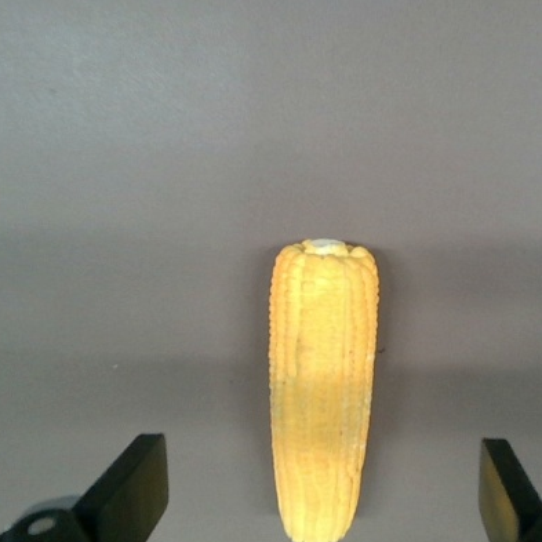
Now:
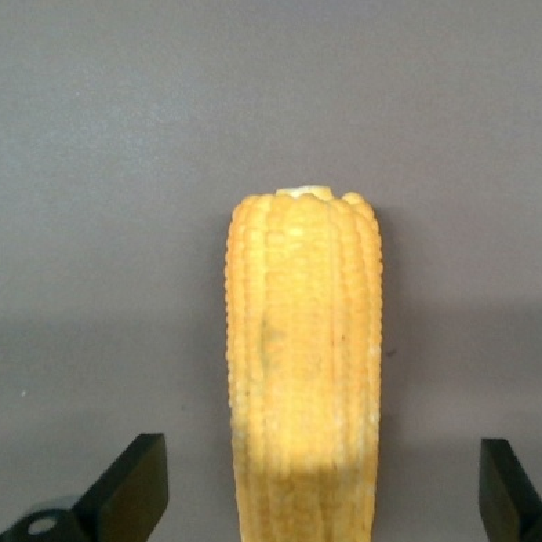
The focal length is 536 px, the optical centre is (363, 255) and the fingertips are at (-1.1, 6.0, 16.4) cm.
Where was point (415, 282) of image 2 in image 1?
[402, 302]
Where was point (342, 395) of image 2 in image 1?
[348, 387]
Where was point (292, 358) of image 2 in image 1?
[316, 364]
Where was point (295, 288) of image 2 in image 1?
[320, 320]
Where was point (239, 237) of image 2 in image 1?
[282, 281]
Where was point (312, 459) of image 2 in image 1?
[326, 427]
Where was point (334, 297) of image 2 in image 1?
[345, 326]
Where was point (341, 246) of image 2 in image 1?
[351, 292]
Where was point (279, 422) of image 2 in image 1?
[305, 404]
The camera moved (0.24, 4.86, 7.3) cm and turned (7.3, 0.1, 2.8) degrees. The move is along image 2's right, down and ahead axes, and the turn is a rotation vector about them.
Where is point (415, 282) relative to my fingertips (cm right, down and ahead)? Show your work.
Match in image 1: (402, 302)
Lens distortion: small
With the camera's turn undone = (402, 302) rotated by (-7.3, -0.1, -2.8) degrees = (406, 370)
Disparity in y = 370 − 282 = 88 px
Pixels from centre = 370 − 255 = 115 px
Depth = (focal length × move down − pixels from centre × move ahead) / disparity = (536 × 4.86 − 115 × 7.3) / 88 = (2604.96 − 839.5) / 88 = 1765.46 / 88 = 20.1 cm
Right of the camera = (x − centre x) × depth / focal length = (415 − 363) × 20.1 / 536 = 2.0 cm
Down from the camera = (y − centre y) × depth / focal length = (282 − 255) × 20.1 / 536 = 1.0 cm
From the fingertips = (right, down, depth) − fingertips = (2.0, 1.0, 20.1) − (-1.1, 6.0, 16.4) = (3.1, -5.0, 3.7) cm
Between the fingers? no
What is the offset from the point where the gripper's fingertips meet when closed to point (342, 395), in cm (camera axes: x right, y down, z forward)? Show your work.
Match in image 1: (348, 387)
Lens distortion: small
With the camera's turn undone = (348, 387) rotated by (-7.3, -0.1, -2.8) degrees = (355, 463)
Disparity in y = 463 − 395 = 68 px
Pixels from centre = 463 − 255 = 208 px
Depth = (focal length × move down − pixels from centre × move ahead) / disparity = (536 × 4.86 − 208 × 7.3) / 68 = (2604.96 − 1518.4) / 68 = 1086.56 / 68 = 16.0 cm
Right of the camera = (x − centre x) × depth / focal length = (342 − 363) × 16.0 / 536 = -0.6 cm
Down from the camera = (y − centre y) × depth / focal length = (395 − 255) × 16.0 / 536 = 4.2 cm
From the fingertips = (right, down, depth) − fingertips = (-0.6, 4.2, 16.0) − (-1.1, 6.0, 16.4) = (0.5, -1.8, -0.4) cm
Between the fingers? no
